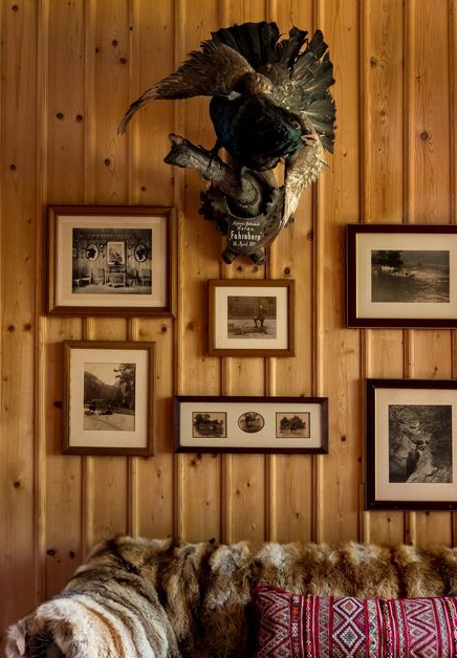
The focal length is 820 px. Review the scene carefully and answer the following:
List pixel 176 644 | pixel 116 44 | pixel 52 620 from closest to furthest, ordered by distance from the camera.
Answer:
pixel 52 620 → pixel 176 644 → pixel 116 44

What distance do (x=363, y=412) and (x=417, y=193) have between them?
877 millimetres

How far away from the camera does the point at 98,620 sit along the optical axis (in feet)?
7.54

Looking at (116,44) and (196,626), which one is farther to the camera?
(116,44)

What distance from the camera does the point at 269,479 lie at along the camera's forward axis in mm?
3092

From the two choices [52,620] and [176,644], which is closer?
[52,620]

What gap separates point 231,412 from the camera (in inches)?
122

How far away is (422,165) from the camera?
10.6 feet

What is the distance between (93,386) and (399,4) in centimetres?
190

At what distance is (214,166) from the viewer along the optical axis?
112 inches

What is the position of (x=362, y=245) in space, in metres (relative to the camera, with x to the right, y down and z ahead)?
(0.51, -0.32, 3.17)

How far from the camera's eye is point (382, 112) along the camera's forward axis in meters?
3.25

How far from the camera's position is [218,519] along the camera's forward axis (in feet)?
10.1

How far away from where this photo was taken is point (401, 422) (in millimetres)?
3107

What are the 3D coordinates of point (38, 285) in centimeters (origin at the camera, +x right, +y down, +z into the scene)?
(-73, -16, 319)

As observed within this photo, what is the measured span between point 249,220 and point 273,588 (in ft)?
4.29

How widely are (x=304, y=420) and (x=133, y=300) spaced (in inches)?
31.6

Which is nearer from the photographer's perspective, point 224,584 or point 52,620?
point 52,620

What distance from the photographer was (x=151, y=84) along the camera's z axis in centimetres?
326

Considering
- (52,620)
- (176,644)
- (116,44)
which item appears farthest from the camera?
(116,44)

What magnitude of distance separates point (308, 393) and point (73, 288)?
99cm

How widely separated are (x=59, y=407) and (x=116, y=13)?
1546 millimetres

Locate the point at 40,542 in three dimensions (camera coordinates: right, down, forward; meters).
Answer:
(-0.72, 0.82, 3.08)
